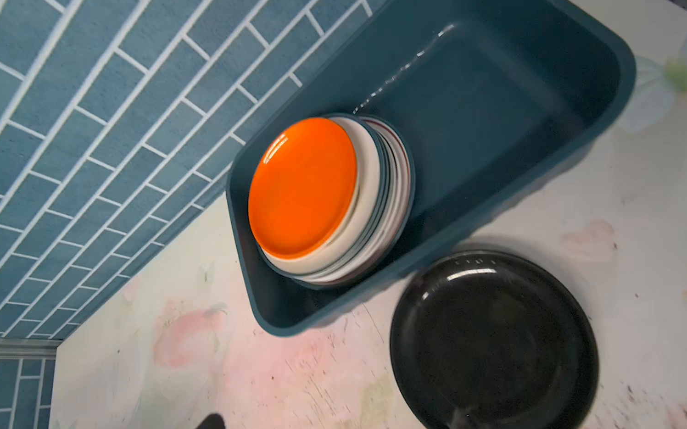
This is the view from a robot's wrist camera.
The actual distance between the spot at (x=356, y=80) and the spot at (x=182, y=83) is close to 22.7 cm.
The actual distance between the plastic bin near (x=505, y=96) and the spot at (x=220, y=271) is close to 42.3 cm.
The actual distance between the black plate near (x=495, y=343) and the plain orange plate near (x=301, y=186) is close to 23.8 cm.
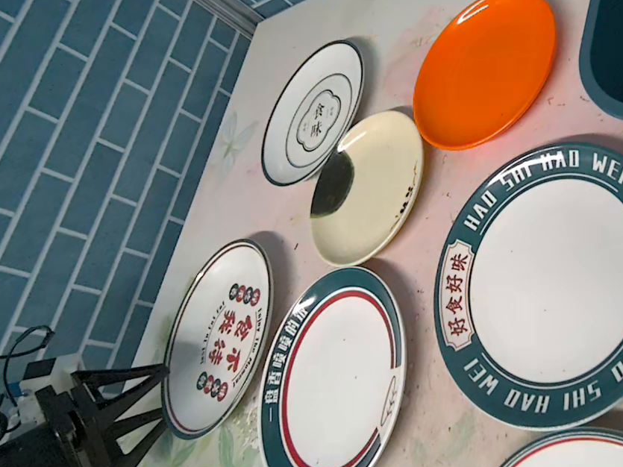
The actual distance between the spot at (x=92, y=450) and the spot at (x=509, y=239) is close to 42.4 cm.
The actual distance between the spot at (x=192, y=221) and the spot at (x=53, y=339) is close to 21.8 cm.
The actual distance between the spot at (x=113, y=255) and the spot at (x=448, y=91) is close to 58.5 cm.
